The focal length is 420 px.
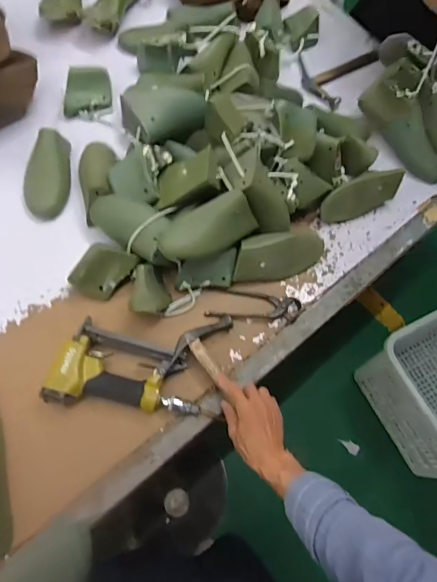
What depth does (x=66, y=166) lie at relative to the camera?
0.780 m

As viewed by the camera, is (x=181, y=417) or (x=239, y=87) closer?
(x=181, y=417)

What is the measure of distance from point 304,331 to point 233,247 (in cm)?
19.8

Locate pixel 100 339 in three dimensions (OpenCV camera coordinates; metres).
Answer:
(-0.188, 0.077, 0.671)

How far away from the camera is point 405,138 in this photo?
898mm

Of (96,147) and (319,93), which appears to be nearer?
(96,147)

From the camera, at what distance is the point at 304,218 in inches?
32.98

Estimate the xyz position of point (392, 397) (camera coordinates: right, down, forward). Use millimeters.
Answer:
(556, 343, 1353)

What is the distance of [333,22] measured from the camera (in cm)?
113.7

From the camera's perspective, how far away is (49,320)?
0.699 meters

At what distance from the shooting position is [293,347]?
0.728 metres

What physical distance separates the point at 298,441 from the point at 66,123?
1.212m

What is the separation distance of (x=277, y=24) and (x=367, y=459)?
1249mm

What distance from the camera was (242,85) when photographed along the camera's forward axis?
0.850 m

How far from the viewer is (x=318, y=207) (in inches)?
32.06

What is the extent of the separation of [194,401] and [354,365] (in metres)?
0.907

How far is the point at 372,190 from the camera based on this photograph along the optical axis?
0.831 m

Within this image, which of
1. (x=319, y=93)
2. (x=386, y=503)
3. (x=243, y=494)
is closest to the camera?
(x=319, y=93)

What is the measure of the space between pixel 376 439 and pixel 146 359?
99.3 centimetres

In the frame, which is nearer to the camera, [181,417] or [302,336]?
[181,417]

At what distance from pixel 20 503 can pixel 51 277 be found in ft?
1.143

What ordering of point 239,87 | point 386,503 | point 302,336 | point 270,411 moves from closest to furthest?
1. point 270,411
2. point 302,336
3. point 239,87
4. point 386,503

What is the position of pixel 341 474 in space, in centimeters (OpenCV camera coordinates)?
(40.1, 60.1, 138.4)
